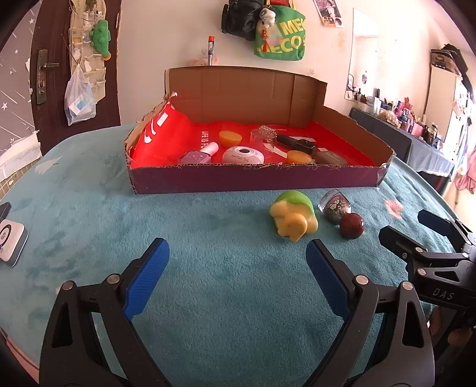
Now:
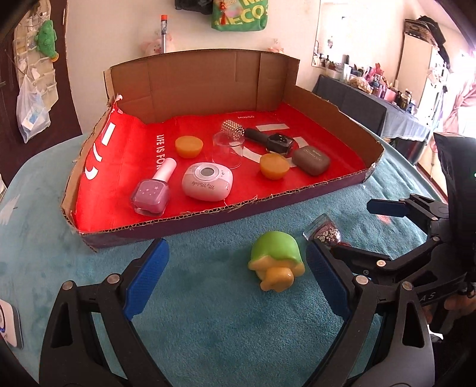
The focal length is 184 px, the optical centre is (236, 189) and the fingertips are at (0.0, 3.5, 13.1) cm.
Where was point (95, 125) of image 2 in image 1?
[154, 108]
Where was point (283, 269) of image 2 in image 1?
[298, 214]
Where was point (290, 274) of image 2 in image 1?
[305, 221]
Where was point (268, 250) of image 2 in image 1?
[287, 198]
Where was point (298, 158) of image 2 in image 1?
[319, 157]
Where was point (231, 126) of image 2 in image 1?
[266, 129]
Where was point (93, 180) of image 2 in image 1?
[148, 144]
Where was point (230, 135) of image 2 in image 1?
[264, 136]
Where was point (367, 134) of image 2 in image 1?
[380, 141]
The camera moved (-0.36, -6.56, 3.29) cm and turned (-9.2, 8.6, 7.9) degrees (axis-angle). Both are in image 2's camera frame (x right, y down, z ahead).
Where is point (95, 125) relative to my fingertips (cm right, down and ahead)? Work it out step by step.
Match in image 1: (154, 108)
Lens distortion: large, but it has little effect on this depth
With the camera's turn undone = (154, 108) rotated by (9.2, -8.6, -7.9) degrees = (94, 77)
Parallax in y = 77 − 125 = -48 px
Pixels from centre = 77 − 189 = -112 px
Depth = (focal length × move down − pixels from centre × move ahead) ÷ parallax = (184 × (-6.56) − (-112) × 3.29) ÷ (-48) = (-1207.04 − (-368.48)) ÷ (-48) = -838.56 ÷ (-48) = 17.5 cm
Right of the camera ≈ -18.2 cm
Down from the camera ≈ -8.3 cm
Offset = (right, down, depth) − fingertips = (-18.2, -8.3, 17.5) − (0.0, 3.5, 13.1) = (-18.2, -11.8, 4.4) cm
If I closed now, would that point be between the fingertips? no
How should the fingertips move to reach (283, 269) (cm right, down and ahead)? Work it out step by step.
Match in image 1: (298, 214)
Lens distortion: small
With the camera's turn undone = (298, 214) rotated by (9.2, -8.6, -7.9) degrees = (269, 177)
Parallax in y = 177 − 269 = -92 px
Pixels from centre = 177 − 189 = -12 px
Depth = (focal length × move down − pixels from centre × move ahead) ÷ parallax = (184 × (-6.56) − (-12) × 3.29) ÷ (-92) = (-1207.04 − (-39.48)) ÷ (-92) = -1167.56 ÷ (-92) = 12.7 cm
Right of the camera ≈ 3.5 cm
Down from the camera ≈ 6.1 cm
Offset = (right, down, depth) − fingertips = (3.5, 6.1, 12.7) − (0.0, 3.5, 13.1) = (3.5, 2.6, -0.4) cm
If I closed now, would that point be between the fingertips? no
